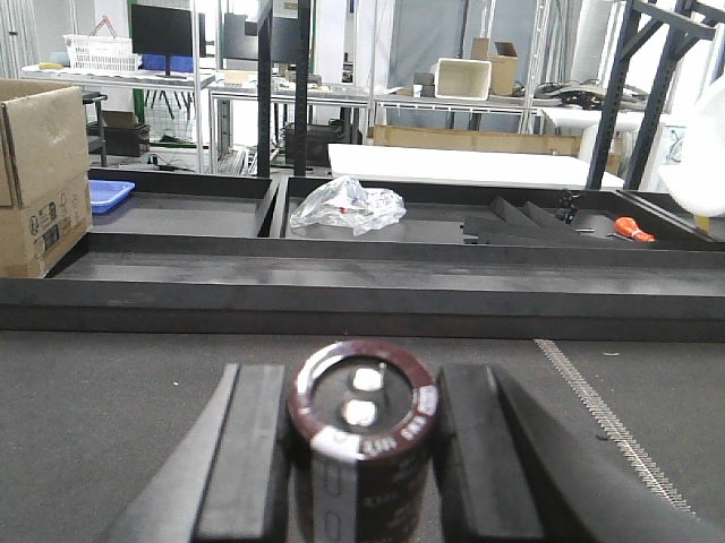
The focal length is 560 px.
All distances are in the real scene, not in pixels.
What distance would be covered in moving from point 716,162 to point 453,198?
706 mm

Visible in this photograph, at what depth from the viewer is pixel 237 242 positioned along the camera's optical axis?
3.306 ft

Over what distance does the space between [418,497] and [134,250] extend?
3.171 ft

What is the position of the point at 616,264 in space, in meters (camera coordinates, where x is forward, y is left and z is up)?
(1.104, -0.500, -0.022)

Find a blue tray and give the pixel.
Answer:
(108, 196)

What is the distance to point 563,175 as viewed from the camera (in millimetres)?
2048

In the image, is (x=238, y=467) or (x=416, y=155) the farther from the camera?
(x=416, y=155)

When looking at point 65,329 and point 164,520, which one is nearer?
point 164,520

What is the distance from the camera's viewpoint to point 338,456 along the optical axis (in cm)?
9.3

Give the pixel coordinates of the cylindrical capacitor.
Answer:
[363,424]

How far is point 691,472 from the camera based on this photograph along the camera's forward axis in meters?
0.580

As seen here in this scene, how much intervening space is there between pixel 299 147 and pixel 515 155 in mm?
1048

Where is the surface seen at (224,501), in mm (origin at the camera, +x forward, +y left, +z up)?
(78, 19, -35)

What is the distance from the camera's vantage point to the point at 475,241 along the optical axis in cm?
142.7

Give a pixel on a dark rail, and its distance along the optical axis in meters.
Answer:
(341,299), 0.768 meters

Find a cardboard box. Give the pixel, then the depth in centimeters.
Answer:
(40, 170), 75.8 centimeters

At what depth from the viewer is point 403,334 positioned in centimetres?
79.8

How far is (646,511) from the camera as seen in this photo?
7.3 centimetres

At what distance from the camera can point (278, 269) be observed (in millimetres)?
982

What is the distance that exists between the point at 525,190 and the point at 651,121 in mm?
477

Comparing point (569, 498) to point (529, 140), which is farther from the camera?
point (529, 140)

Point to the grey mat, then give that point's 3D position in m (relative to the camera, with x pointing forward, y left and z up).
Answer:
(92, 408), at (0.616, 0.292, -0.170)
